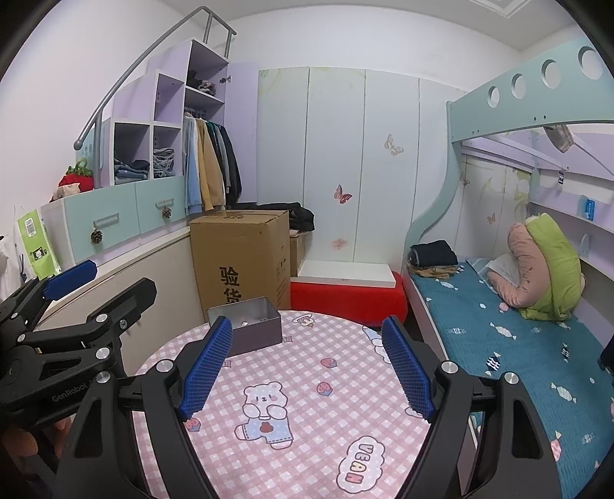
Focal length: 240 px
In three-dimensional space, how far apart are point column 293, row 331 and point column 189, row 210, in cm? Tell me briefly.
Roughly 100 centimeters.
How far is it from point column 387, row 121 over to point column 494, row 174, in cm? Tell me briefly.
approx 94 centimeters
Check: point column 411, row 68 nearer than 200 centimeters to camera?
yes
